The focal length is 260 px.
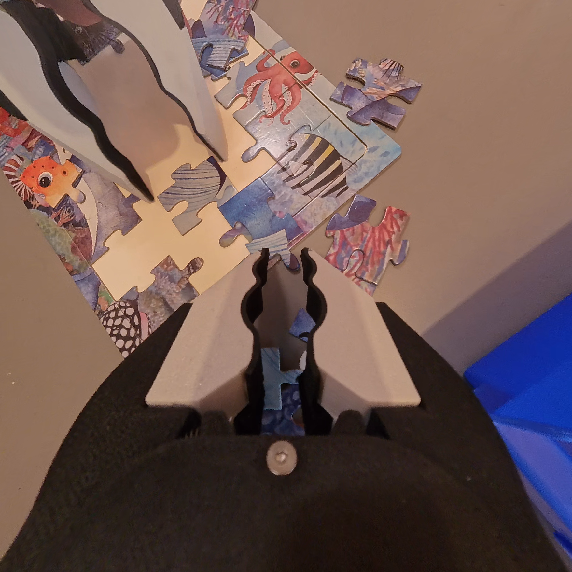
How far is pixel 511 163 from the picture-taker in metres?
0.149

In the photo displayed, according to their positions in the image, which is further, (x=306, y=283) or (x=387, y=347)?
(x=306, y=283)

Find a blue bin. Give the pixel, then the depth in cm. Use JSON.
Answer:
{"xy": [530, 387], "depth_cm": 9.3}

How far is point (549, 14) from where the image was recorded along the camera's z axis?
154 millimetres

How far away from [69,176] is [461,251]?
26.7 cm

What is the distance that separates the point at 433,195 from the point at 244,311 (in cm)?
13.5

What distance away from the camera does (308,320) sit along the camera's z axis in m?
0.156

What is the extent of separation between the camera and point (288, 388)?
154 mm

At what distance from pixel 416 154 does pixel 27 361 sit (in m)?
0.286

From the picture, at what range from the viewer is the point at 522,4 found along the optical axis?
0.512 feet

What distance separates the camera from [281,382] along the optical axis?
0.154m

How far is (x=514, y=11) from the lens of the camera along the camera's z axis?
157 millimetres

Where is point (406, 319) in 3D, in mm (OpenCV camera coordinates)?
(69, 19, 149)

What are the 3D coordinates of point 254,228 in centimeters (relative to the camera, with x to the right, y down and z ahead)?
(-2.0, -3.7, 16.6)

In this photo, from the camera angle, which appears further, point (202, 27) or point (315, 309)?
point (202, 27)

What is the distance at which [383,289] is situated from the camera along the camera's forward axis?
0.153 meters

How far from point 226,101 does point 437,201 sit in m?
0.154

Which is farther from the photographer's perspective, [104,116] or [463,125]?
[104,116]
